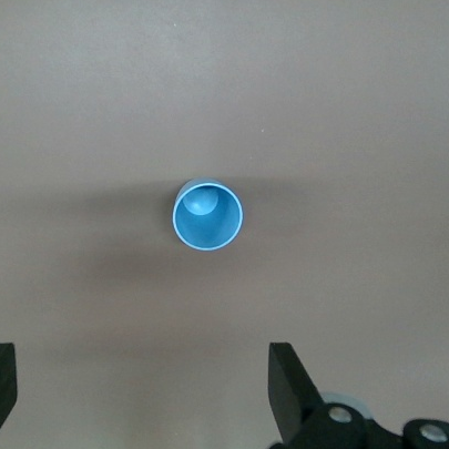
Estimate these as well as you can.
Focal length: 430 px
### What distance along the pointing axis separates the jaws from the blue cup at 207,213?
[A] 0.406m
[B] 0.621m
A

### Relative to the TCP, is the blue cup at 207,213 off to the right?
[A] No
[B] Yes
B

